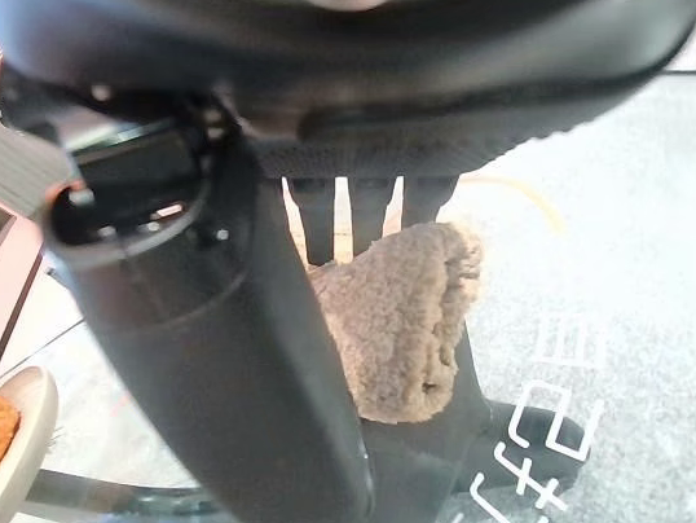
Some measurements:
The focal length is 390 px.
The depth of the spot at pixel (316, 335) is 7.5 cm.
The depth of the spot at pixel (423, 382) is 12.6 cm.
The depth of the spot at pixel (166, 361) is 6.1 cm.
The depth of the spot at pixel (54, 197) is 5.8 cm.
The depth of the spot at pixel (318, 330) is 7.6 cm.
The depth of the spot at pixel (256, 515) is 8.3 cm.
